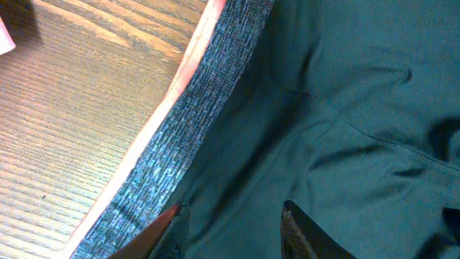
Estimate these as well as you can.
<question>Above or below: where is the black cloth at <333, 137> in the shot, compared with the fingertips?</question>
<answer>above</answer>
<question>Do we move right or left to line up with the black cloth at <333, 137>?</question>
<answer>right</answer>
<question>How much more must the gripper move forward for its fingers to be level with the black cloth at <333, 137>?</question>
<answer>approx. 4.7in</answer>
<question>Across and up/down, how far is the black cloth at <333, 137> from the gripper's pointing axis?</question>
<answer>right: 3.7in and down: 1.2in</answer>
